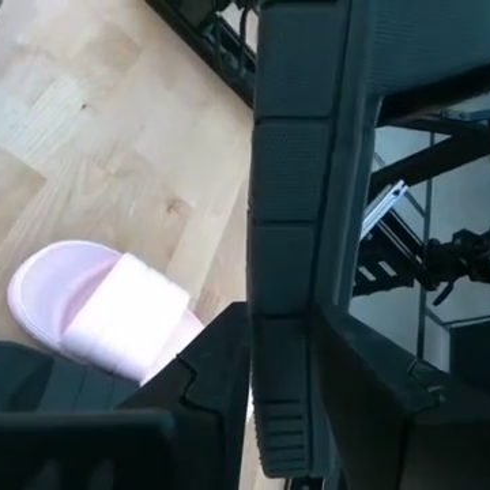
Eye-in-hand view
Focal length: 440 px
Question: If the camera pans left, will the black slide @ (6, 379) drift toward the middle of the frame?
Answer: yes

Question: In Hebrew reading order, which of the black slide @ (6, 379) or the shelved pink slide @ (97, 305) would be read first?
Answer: the shelved pink slide

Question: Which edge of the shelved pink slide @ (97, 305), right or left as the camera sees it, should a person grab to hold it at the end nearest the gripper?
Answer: right

